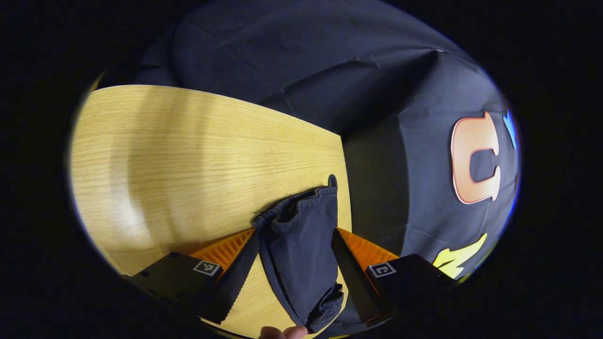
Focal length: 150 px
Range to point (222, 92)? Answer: About 40.8 centimeters.
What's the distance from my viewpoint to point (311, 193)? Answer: About 22.7 centimeters.
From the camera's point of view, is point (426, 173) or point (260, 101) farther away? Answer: Point (260, 101).
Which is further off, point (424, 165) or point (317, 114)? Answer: Point (317, 114).
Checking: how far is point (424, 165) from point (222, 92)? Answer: About 68.1 centimeters.
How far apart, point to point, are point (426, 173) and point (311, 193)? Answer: About 33.1 centimeters.
